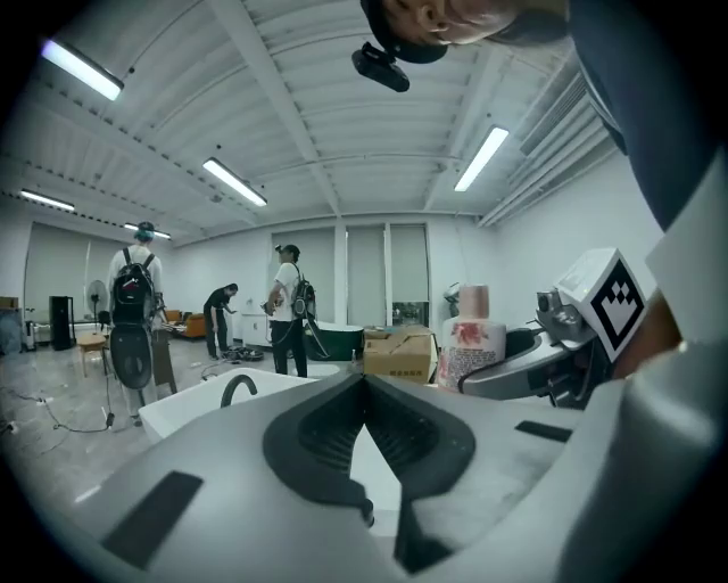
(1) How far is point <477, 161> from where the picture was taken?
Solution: 1.5 metres
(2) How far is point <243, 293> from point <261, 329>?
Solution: 1.3 metres
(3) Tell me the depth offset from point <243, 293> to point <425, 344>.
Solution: -2.0 metres
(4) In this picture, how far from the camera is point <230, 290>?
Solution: 2.6 metres
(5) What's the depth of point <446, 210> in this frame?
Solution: 3.2 metres
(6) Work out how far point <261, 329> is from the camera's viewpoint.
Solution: 3.2 metres
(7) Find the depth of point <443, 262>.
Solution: 3.4 metres
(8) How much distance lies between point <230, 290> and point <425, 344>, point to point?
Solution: 3.2 metres
